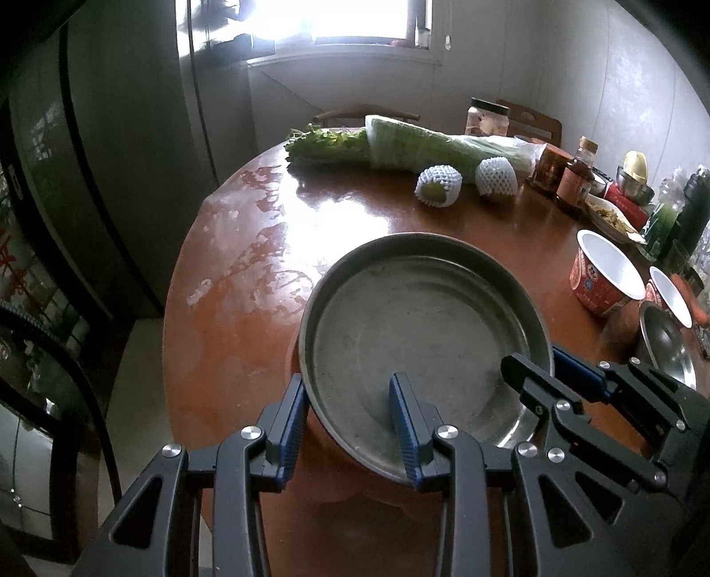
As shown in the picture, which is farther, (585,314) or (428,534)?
(585,314)

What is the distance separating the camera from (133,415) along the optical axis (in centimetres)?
80.1

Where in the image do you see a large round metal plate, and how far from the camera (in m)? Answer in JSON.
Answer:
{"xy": [420, 327], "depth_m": 0.154}

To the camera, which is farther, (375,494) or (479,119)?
(479,119)

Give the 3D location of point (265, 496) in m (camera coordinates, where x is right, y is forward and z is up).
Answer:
(-0.050, 0.124, -0.107)

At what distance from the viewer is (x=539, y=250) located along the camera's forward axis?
0.273 meters

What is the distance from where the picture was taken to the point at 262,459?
0.234 feet

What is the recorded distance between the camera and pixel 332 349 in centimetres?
13.9

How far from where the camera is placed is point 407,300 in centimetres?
16.0

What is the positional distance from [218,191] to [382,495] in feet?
1.410

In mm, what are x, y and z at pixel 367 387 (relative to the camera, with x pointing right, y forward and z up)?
(8, 135, -39)

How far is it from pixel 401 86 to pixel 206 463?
1.447 meters

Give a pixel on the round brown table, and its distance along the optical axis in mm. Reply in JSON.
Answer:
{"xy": [249, 283], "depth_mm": 229}

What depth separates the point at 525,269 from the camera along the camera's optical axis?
25.0cm

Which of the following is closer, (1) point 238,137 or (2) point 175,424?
(2) point 175,424

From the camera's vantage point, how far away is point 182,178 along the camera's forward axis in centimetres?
62.9

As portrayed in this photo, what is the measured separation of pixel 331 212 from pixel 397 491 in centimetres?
28.2

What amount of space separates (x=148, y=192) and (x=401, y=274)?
90.0 centimetres

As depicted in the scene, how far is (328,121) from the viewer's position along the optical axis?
3.349 feet
